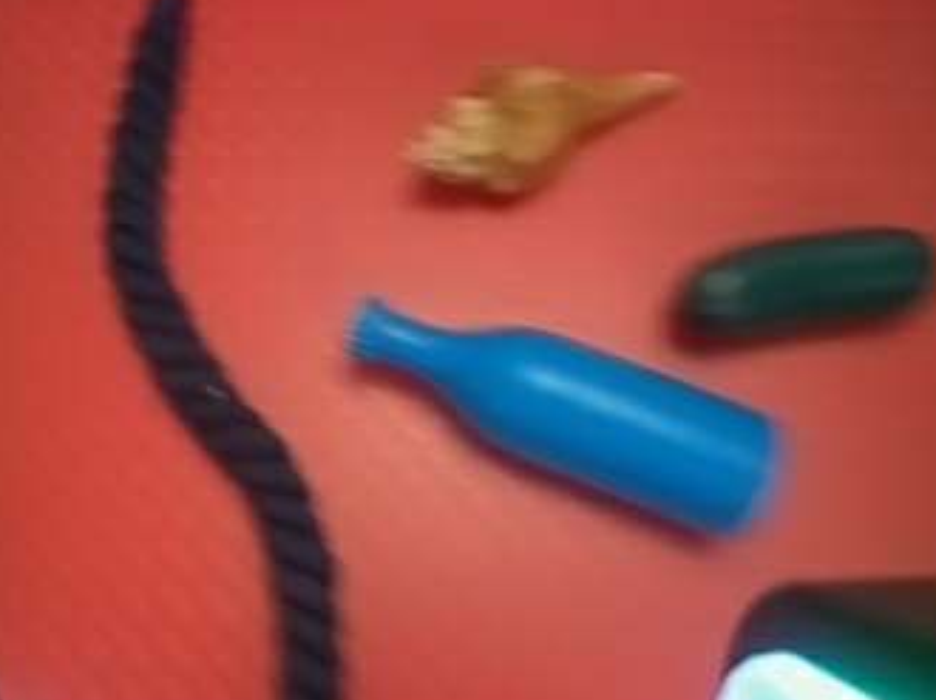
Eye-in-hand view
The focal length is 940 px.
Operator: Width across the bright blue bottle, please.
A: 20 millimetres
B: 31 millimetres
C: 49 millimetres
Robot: B
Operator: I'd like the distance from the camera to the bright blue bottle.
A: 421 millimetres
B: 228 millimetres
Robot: B
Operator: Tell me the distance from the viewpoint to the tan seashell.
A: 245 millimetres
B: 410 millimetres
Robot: A
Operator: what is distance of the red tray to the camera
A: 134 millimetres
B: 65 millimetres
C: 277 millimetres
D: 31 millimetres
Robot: C
